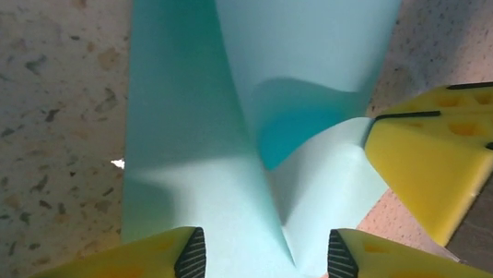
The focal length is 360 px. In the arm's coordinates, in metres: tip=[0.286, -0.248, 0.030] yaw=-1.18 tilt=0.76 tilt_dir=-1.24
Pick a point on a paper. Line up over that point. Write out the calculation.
Paper: pixel (299, 2)
Where the gripper would land: (220, 204)
Offset right in the picture ≈ 0.030 m
Offset up in the picture ≈ 0.054 m
Picture right, in the arm's axes = (cos(yaw), sin(yaw)) = (cos(-1.18), sin(-1.18)) = (0.381, -0.925)
Picture up, in the arm's axes = (-sin(yaw), cos(yaw)) = (0.925, 0.381)
Move = offset right · picture right + offset up · picture up = 0.030 · (0.381, -0.925) + 0.054 · (0.925, 0.381) = (0.061, -0.007) m
New position = tip + move = (0.286, -0.248) + (0.061, -0.007) = (0.347, -0.255) m
Distance to move = √(0.061² + (-0.007)²) = 0.061 m
Already lined up (within 0.02 m)? 0.061 ≥ 0.02, so no
